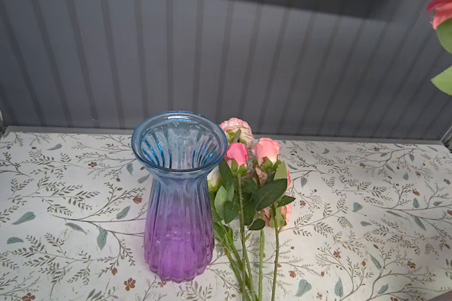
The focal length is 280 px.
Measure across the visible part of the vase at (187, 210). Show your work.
Real size ≈ 22.8 cm
Opposite edges: (175, 111), (195, 276)
Apparent size = sqrt((195 - 175)^2 + (276 - 111)^2) = 166 px
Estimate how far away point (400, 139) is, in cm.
81.1
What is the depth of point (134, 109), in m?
0.643
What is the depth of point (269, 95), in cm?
66.8
